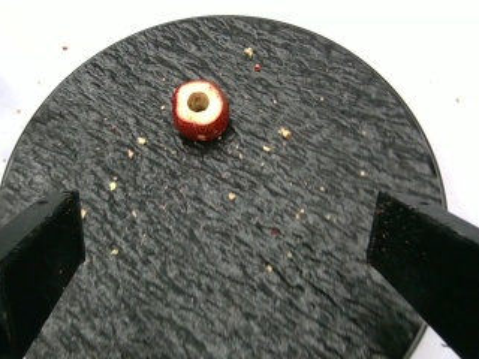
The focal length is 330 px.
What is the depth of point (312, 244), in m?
0.146
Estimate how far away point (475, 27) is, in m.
0.182
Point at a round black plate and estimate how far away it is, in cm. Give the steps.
Pixel: (297, 135)
Edges: (0, 187), (442, 187)
Size in pixels = 442 - 0 = 442 px
Real size: about 20.8 cm
Depth = focal length * real size / size in pixels = 330 * 20.8 / 442 = 15.5 cm
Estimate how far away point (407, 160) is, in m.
0.143
